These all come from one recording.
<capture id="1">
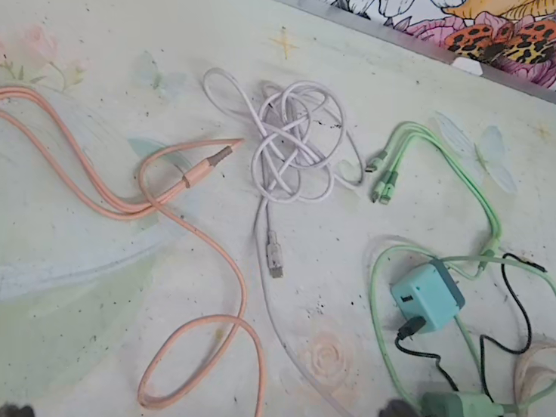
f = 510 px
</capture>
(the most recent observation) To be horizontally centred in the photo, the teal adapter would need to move left.
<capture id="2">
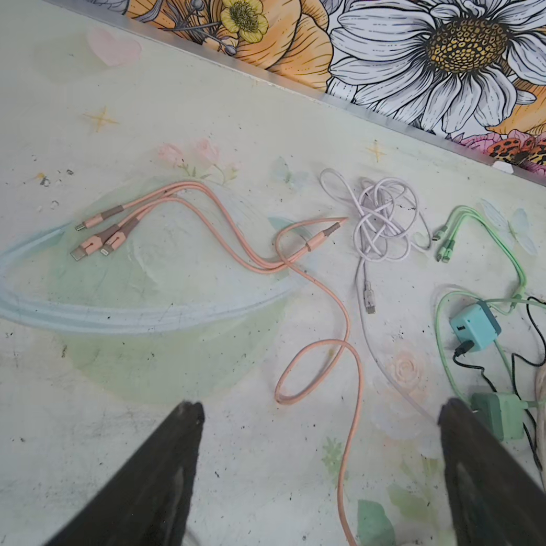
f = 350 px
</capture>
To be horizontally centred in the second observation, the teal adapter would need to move left.
